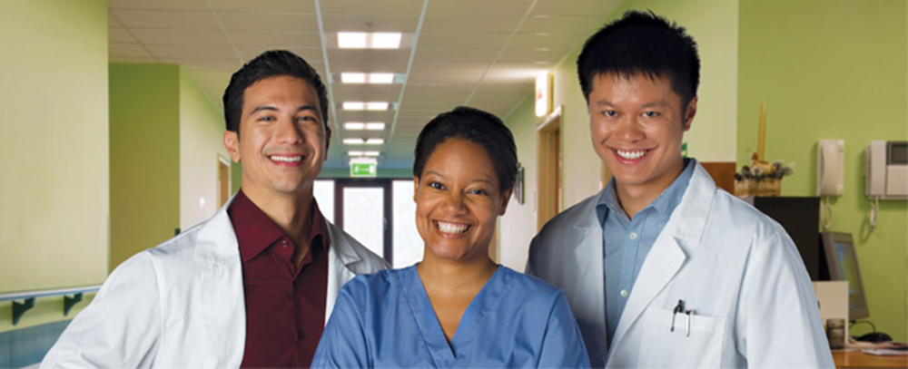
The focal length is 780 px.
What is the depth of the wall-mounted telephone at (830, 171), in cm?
390.4
